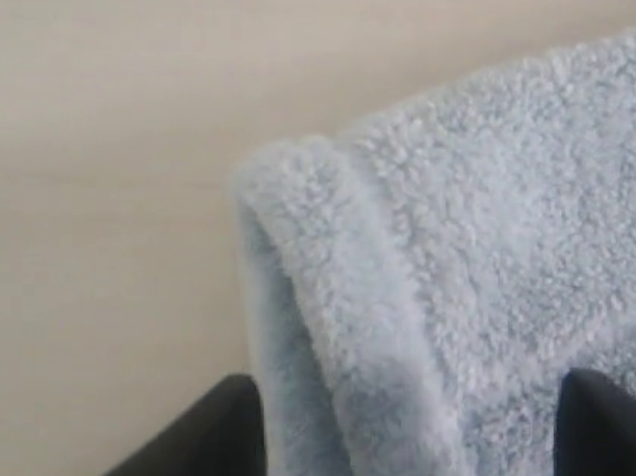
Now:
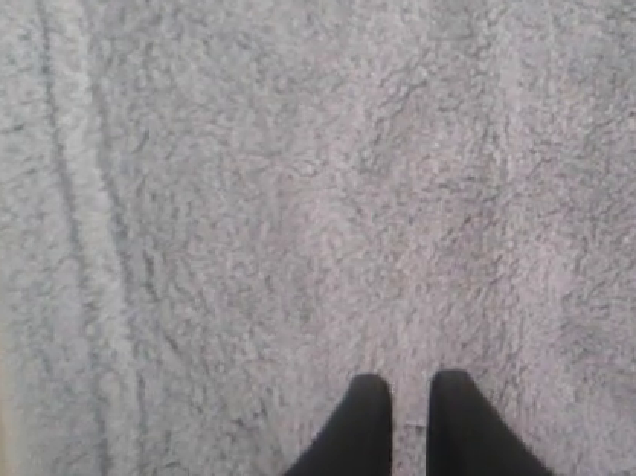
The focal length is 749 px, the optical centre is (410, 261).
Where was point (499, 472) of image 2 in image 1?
on the gripper
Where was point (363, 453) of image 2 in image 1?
on the gripper
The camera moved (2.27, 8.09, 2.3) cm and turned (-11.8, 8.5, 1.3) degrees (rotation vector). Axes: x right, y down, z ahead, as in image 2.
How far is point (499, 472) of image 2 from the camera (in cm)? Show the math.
Same point in image 1: it moves with the camera, so can't triangulate
Depth ≈ 8.4 cm
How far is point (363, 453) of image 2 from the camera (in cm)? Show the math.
Same point in image 1: it moves with the camera, so can't triangulate
Depth ≈ 8.9 cm
